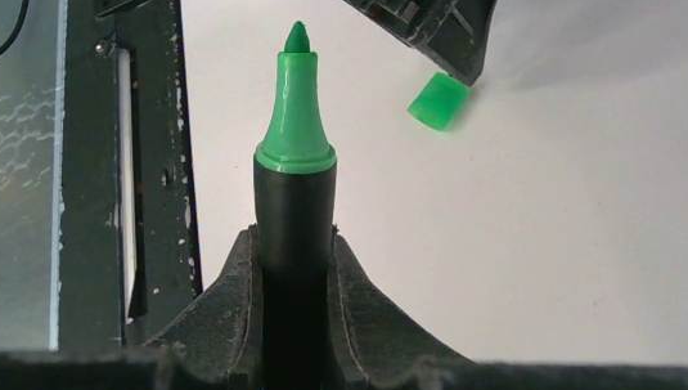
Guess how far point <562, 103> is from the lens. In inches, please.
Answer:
The depth is 13.0 inches.
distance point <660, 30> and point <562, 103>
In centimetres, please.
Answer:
Roughly 6.7 centimetres.
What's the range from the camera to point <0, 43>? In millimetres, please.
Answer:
Depth: 528 millimetres.
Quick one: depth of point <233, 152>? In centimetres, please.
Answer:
Roughly 39.7 centimetres from the viewpoint.
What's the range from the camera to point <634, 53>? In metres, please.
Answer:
Somewhere near 0.325 metres.
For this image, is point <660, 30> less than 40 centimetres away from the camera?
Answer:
Yes.
